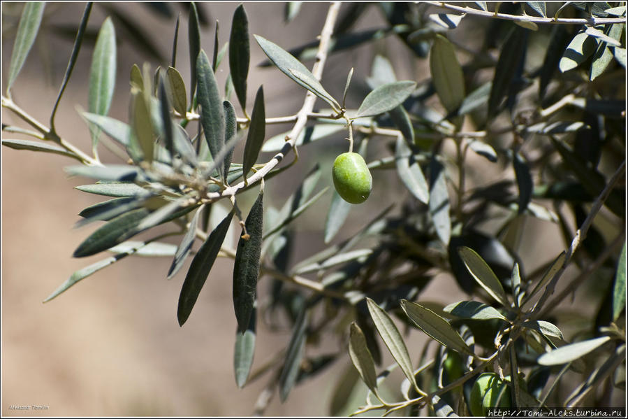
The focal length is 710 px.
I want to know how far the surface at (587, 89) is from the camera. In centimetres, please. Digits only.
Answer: 36.4
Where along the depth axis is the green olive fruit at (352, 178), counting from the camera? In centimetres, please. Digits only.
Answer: 25.7
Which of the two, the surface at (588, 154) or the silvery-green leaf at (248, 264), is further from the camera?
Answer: surface at (588, 154)
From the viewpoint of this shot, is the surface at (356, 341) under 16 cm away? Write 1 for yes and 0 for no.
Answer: 0
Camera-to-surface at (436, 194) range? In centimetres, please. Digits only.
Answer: 36.0
